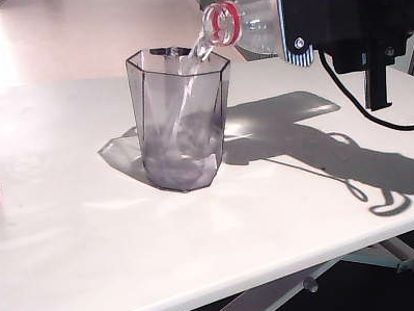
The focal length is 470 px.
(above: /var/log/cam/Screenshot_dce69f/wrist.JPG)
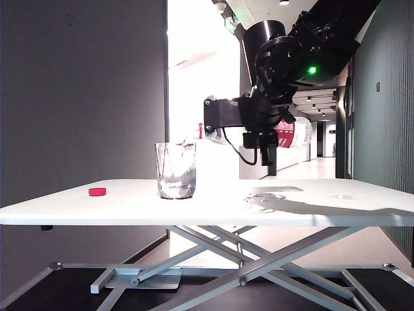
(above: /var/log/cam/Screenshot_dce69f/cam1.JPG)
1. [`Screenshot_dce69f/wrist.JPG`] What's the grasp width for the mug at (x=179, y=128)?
~7.2 cm
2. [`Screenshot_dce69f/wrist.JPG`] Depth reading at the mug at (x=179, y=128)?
~37.1 cm
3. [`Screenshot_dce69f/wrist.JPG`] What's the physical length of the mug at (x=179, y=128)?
~12.0 cm
